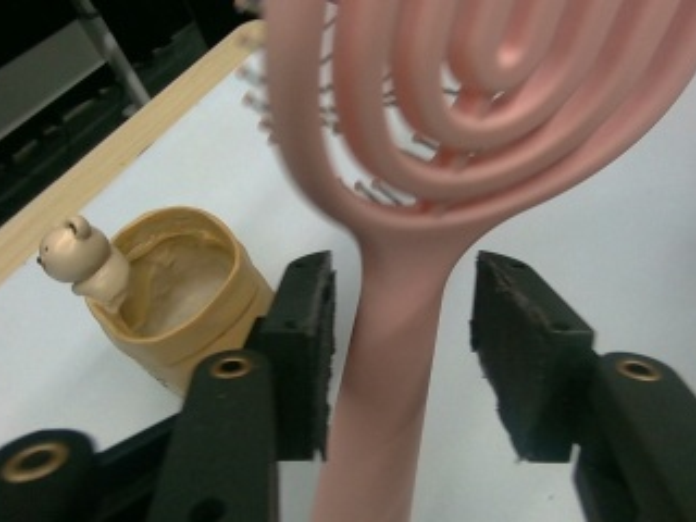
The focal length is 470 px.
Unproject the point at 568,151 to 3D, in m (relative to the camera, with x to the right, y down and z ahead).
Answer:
(0.038, -0.019, 0.079)

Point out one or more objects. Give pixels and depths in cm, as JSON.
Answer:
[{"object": "pink handle", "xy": [388, 359], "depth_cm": 10.4}]

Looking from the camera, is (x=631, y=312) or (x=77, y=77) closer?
(x=631, y=312)

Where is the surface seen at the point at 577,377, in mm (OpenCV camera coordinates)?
(36, 18, 73)

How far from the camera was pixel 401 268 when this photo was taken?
0.092 metres

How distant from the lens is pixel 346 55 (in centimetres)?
7.6

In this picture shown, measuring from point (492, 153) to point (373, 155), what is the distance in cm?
2.1

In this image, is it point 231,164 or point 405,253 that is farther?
point 231,164

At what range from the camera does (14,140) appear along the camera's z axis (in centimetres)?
157.8

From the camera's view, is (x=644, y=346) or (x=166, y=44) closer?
(x=644, y=346)

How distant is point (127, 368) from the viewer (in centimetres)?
27.2

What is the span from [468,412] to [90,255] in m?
0.178

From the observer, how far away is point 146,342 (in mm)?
182

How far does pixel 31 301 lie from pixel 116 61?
5.287 feet

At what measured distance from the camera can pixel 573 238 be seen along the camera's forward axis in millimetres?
263

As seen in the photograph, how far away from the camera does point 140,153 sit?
1.484 ft

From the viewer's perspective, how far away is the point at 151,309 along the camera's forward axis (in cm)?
24.6

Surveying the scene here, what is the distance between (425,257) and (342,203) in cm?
2.2
